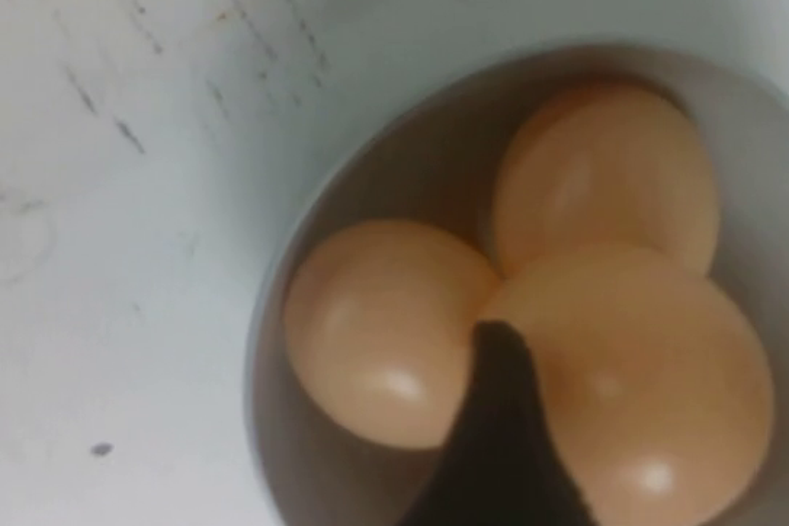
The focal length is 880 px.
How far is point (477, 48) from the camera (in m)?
0.205
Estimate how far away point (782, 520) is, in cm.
18.0
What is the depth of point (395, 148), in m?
0.190
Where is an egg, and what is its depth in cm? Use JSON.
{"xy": [381, 305], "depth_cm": 16.8}
